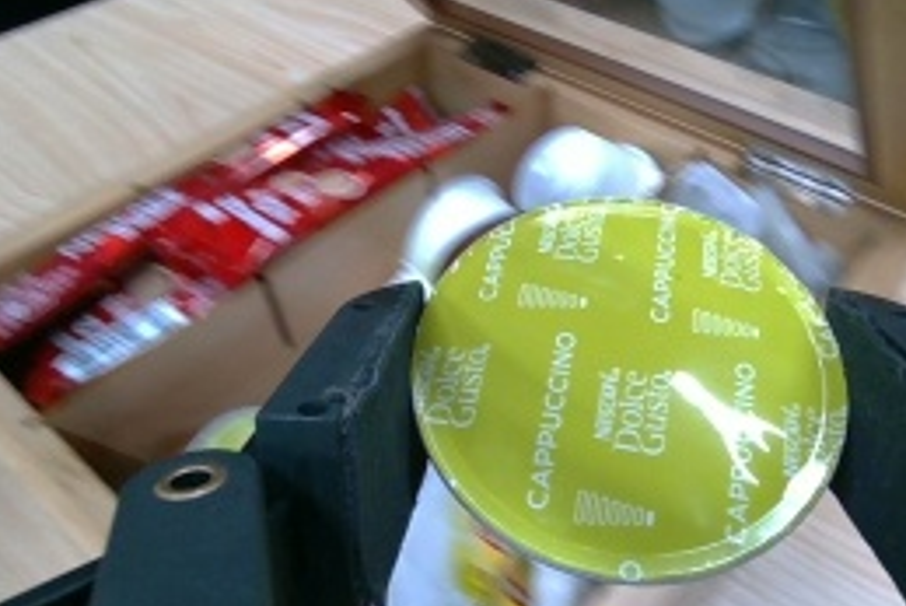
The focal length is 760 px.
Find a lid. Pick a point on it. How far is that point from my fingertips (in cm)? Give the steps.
Where the fingertips would meet: at (622, 362), depth ≈ 11.2 cm
Lid: at (631, 383), depth ≈ 8.2 cm
Ahead = object depth - fingertip depth = 8.2 - 11.2 = -3.0 cm
Right of the fingertips ≈ -0.1 cm
Down from the fingertips ≈ 0.0 cm
Total distance = √(ahead² + right² + down²) = √((-3.0)² + (-0.1)² + 0.0²) = 3.0 cm
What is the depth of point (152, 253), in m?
0.24
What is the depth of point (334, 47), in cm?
47.5
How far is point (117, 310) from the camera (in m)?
0.24
